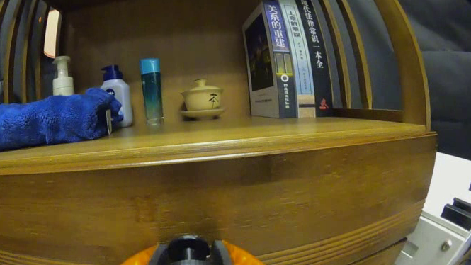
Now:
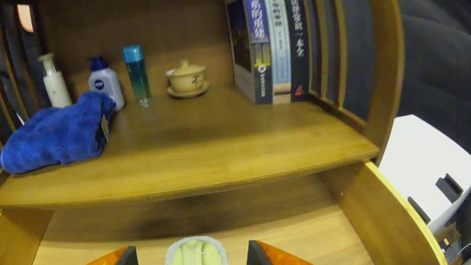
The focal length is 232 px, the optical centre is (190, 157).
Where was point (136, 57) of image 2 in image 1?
[153, 68]
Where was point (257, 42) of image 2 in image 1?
[278, 51]
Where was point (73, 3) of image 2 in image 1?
[100, 18]
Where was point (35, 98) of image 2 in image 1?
[39, 95]
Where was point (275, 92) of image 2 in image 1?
[299, 104]
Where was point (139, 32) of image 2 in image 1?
[158, 52]
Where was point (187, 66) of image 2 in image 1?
[204, 85]
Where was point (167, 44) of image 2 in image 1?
[184, 68]
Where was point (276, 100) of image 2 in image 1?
[301, 114]
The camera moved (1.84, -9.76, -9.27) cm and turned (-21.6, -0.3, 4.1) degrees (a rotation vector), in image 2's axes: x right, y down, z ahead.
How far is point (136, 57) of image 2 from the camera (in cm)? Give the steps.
In image 1: (153, 68)
Lens distortion: too large to triangulate
Depth ≈ 39.0 cm
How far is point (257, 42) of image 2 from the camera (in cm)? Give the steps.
In image 1: (278, 51)
Lens distortion: too large to triangulate
Depth ≈ 31.1 cm
